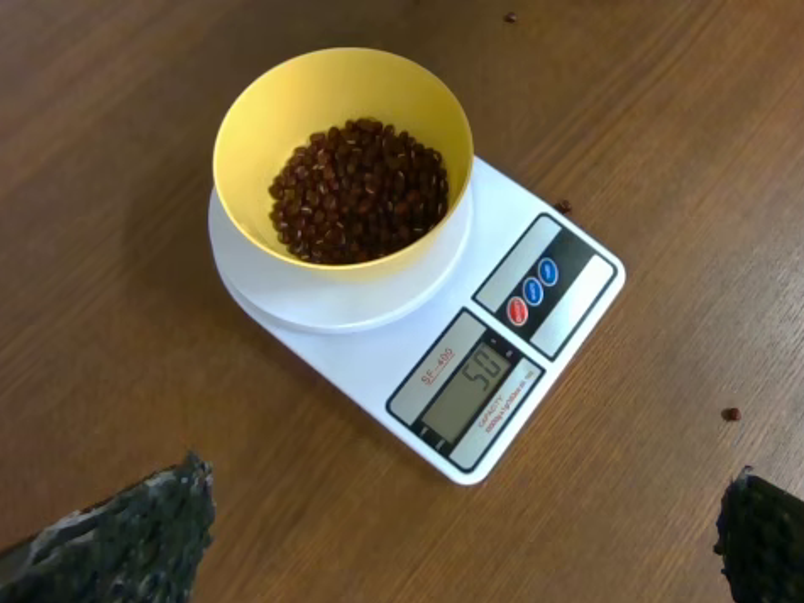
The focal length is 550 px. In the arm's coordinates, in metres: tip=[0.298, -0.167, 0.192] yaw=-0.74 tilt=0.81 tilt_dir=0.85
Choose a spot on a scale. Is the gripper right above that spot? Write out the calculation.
Scale: pixel (376, 359)
Where the gripper would land: (477, 504)
Offset right in the picture ≈ -0.053 m
Offset up in the picture ≈ 0.070 m
Picture right, in the arm's axes = (cos(yaw), sin(yaw)) = (cos(-0.74), sin(-0.74)) = (0.738, -0.674)
Picture up, in the arm's axes = (-sin(yaw), cos(yaw)) = (0.674, 0.738)
Move = offset right * picture right + offset up * picture up = -0.053 * (0.738, -0.674) + 0.070 * (0.674, 0.738) = (0.008, 0.087) m
Goal = tip + move = (0.298, -0.167) + (0.008, 0.087) = (0.306, -0.080) m
Length of the move = sqrt(0.008^2 + 0.087^2) = 0.087 m
Lined up (within 0.02 m)? 0.087 >= 0.02, so no
